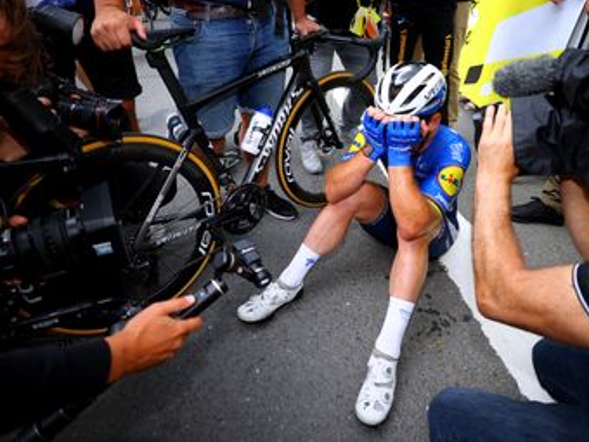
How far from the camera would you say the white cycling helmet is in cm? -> 144
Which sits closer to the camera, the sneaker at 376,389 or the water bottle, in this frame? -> sneaker
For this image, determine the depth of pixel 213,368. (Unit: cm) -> 146
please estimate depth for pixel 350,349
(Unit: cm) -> 152
